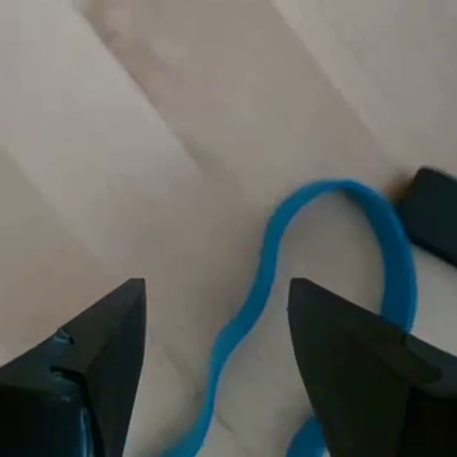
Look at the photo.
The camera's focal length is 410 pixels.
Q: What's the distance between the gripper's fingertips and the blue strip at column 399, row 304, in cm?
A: About 6.4 cm straight-line.
